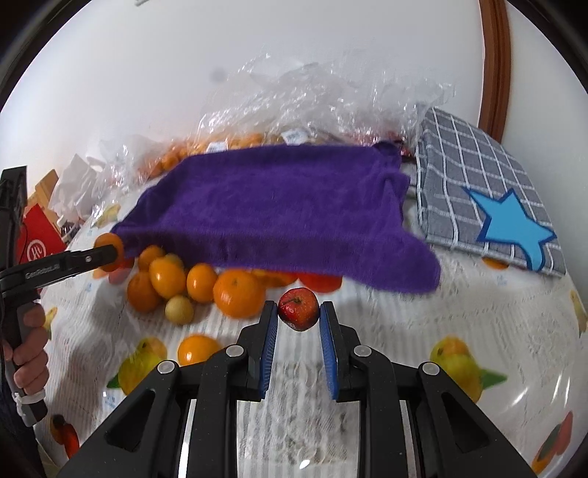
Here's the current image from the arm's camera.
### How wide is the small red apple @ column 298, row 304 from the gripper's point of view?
Roughly 2.3 cm.

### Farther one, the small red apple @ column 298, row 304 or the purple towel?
The purple towel.

